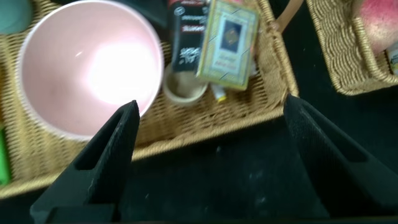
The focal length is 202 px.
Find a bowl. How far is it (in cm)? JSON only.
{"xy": [90, 65], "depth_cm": 27.0}
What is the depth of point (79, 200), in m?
0.07
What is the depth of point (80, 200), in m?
0.06
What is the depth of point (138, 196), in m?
0.27
